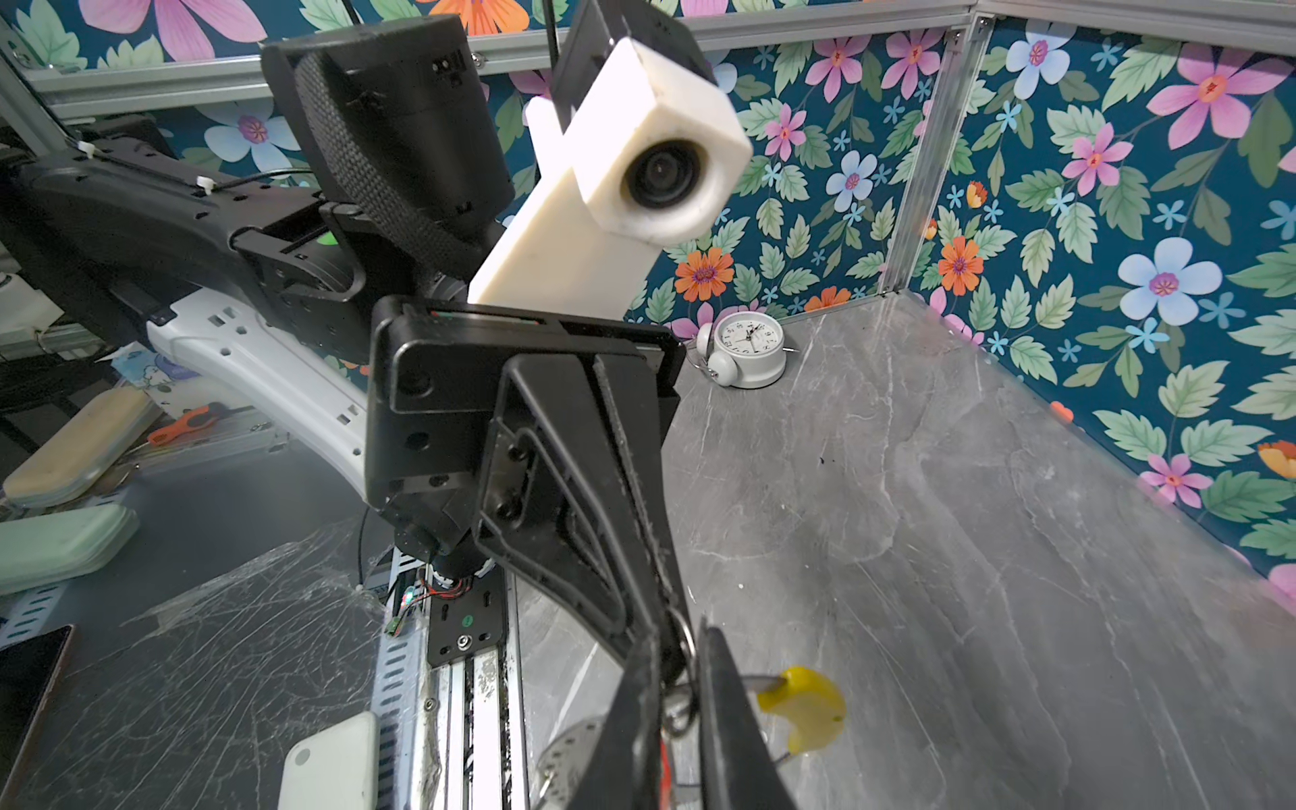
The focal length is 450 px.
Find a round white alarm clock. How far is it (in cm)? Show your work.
Pixel: (740, 344)
Opposite edges: (700, 352), (783, 347)
Size in the image = √((783 − 700)² + (352 − 347)²) = 83 px
Actual size ≈ 11.9 cm
Depth = focal length × actual size ÷ size in the image = 450 × 11.9 ÷ 83 = 64.5 cm
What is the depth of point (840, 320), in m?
0.78
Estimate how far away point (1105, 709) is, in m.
0.38
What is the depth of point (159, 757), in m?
0.38
